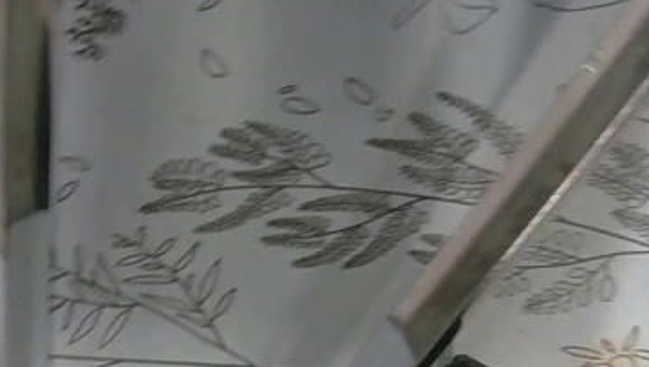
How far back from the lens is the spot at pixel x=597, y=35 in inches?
5.4 inches

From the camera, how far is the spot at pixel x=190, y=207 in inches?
5.4 inches

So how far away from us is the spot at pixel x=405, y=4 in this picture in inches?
5.2 inches

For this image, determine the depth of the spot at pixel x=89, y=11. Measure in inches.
5.0 inches

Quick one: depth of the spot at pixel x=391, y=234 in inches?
5.7 inches

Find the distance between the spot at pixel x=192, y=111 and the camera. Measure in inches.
5.2 inches

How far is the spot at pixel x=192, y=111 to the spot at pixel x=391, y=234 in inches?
1.6 inches

